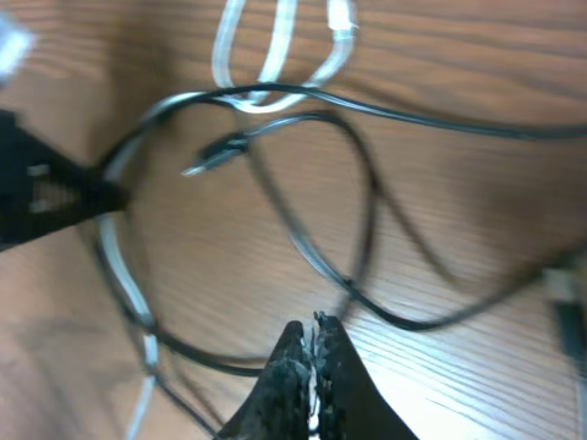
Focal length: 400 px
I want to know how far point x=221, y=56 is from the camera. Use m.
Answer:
I'd say 0.26 m.
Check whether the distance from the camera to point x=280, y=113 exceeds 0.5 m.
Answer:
No.
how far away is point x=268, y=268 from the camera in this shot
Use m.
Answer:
I'd say 0.23 m.
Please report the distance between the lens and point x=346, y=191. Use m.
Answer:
Roughly 0.21 m.
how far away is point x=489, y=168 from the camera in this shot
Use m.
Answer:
0.18 m, roughly.
